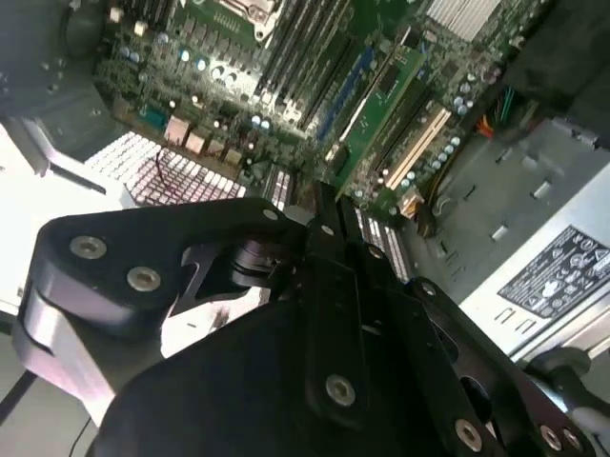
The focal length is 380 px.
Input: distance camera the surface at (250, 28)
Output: 31.0 centimetres
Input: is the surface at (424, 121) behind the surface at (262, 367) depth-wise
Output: Yes
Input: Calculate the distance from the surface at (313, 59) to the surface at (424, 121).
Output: 11.1 centimetres
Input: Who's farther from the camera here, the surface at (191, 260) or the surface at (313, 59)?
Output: The surface at (313, 59)
